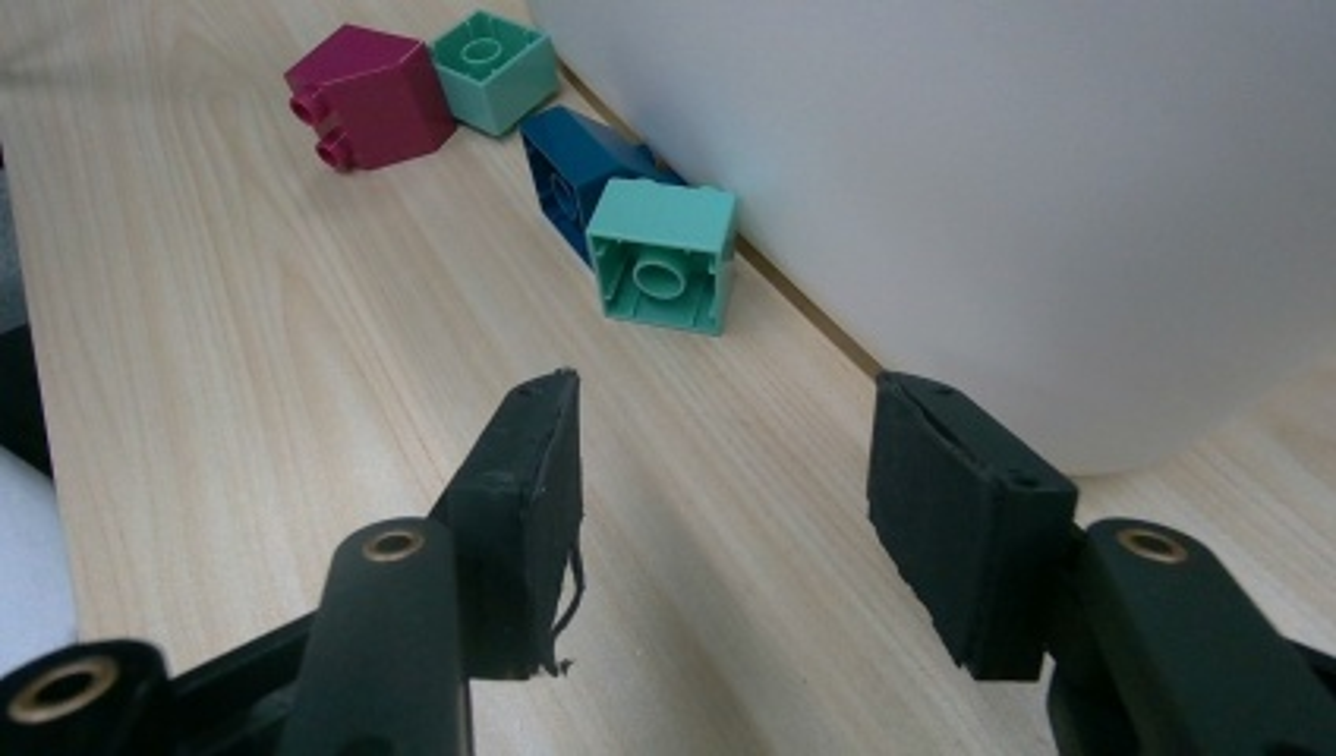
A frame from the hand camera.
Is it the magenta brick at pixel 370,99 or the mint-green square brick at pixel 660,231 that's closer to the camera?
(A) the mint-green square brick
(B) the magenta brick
A
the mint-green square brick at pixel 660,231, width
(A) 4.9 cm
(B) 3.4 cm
B
